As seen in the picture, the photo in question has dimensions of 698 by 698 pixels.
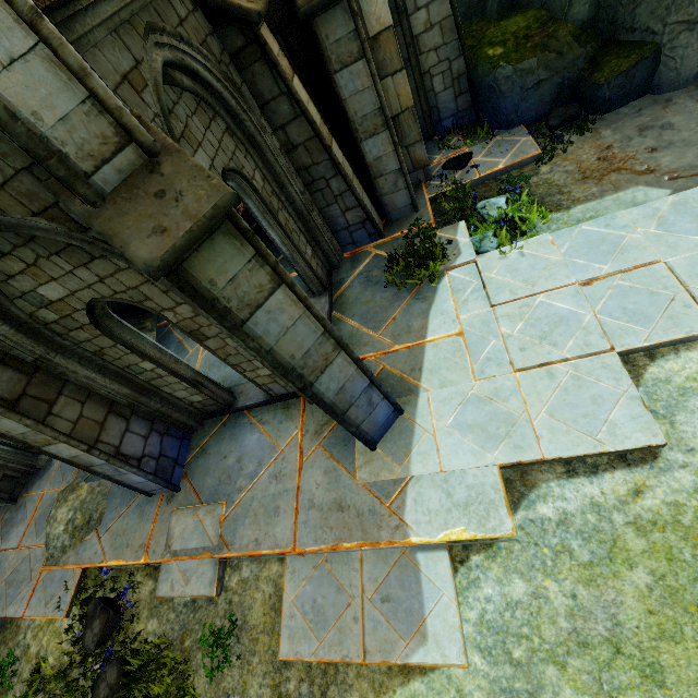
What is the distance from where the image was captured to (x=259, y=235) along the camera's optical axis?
356 inches

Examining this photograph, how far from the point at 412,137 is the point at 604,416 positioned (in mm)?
6092

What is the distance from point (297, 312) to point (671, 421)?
13.8 ft

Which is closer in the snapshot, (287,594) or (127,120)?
(127,120)

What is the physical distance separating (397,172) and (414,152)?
3.30ft

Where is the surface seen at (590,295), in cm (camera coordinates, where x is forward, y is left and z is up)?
(482, -333, 75)

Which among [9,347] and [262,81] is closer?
[9,347]

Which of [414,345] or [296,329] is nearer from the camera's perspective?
[296,329]

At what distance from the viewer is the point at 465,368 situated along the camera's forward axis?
4941mm

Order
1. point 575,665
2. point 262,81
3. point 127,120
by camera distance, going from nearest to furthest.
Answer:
point 127,120 < point 575,665 < point 262,81

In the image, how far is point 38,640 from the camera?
5570 mm

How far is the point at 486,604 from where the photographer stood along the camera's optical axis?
3660 millimetres

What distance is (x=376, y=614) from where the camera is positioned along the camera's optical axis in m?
3.94

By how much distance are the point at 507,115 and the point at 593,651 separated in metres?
8.81

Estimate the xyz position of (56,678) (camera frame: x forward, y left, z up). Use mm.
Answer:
(4996, 4192, -4723)

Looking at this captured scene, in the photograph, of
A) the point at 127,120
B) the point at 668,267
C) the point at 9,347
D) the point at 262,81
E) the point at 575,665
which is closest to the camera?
the point at 127,120

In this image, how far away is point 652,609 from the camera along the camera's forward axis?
3164mm

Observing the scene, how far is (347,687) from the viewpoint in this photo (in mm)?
3777

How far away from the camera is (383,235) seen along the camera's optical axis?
7.18m

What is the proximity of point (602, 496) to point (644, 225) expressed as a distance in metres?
3.95

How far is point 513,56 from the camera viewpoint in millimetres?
6781

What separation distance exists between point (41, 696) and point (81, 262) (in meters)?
6.48

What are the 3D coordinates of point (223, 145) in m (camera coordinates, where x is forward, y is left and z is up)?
(4.62, 1.67, 2.70)
